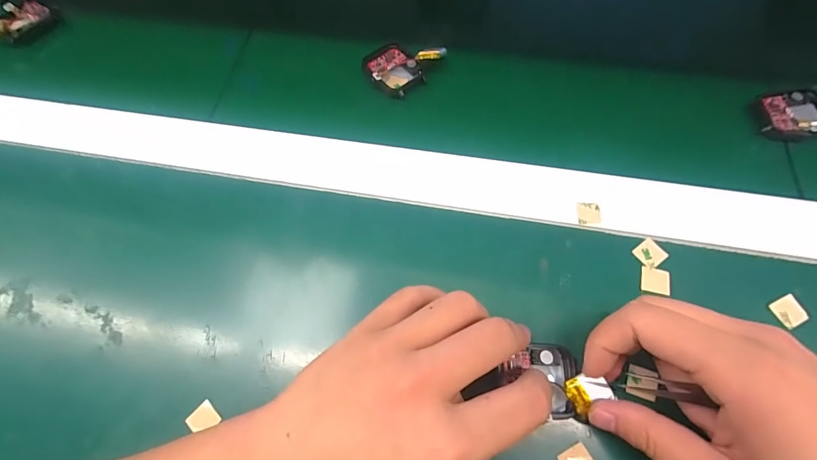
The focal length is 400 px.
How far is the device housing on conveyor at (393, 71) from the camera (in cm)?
30.2
